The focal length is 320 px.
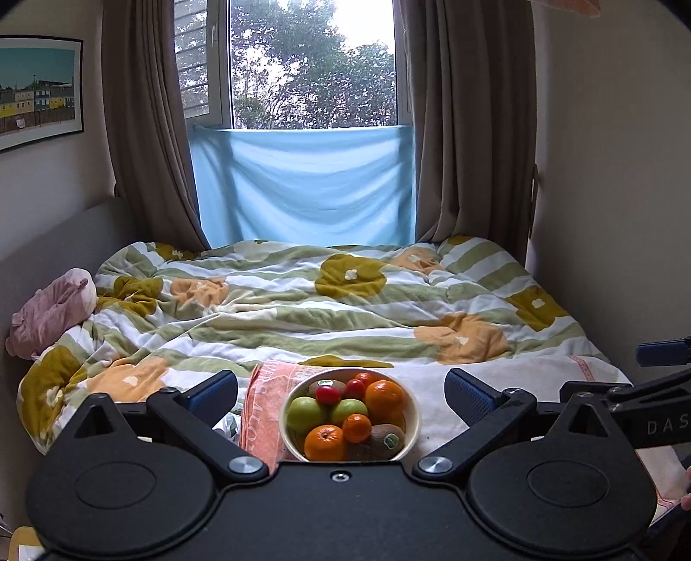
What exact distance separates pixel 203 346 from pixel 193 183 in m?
0.970

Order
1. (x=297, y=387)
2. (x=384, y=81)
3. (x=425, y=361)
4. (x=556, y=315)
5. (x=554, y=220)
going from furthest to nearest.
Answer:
(x=384, y=81) > (x=554, y=220) > (x=556, y=315) > (x=425, y=361) > (x=297, y=387)

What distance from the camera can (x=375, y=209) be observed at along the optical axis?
5.390ft

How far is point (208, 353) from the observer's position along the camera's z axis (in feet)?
2.981

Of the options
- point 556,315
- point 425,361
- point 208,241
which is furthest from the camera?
point 208,241

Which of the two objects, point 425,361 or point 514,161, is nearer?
point 425,361

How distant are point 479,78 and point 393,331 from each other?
115.1cm

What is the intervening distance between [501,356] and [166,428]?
0.918 meters

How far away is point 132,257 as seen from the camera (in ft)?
3.878

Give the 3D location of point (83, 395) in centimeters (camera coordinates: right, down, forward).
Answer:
(-66.0, 24.7, 60.6)

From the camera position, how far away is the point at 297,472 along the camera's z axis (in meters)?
0.062

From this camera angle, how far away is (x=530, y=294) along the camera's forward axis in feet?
3.419

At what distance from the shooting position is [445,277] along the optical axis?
3.868 ft

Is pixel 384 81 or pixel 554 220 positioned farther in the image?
pixel 384 81

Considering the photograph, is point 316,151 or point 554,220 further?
point 316,151

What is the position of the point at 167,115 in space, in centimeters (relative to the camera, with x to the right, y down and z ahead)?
(-82.5, -88.2, 119.6)

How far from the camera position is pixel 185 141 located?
132.3cm

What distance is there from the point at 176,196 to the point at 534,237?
1819 millimetres

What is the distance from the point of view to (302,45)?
48.55 inches

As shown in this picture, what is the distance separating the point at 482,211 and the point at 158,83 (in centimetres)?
165.6

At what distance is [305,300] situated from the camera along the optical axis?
3.619 ft

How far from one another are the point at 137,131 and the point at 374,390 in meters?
1.606

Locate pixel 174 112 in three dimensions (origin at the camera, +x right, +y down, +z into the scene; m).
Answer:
(-0.805, -0.910, 1.220)
